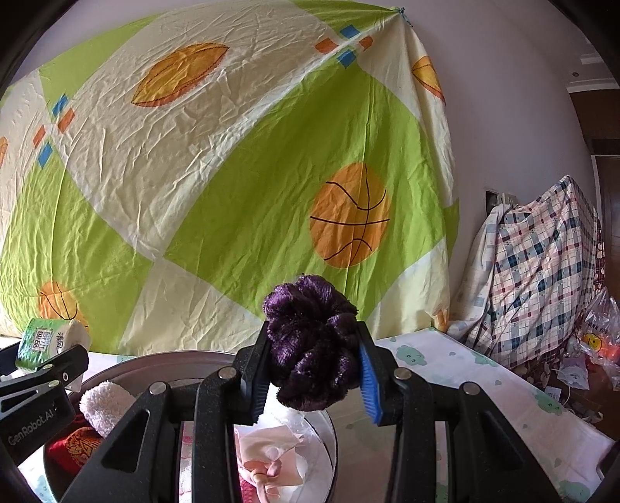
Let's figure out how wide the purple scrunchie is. 37 mm
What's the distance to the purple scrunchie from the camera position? 97 mm
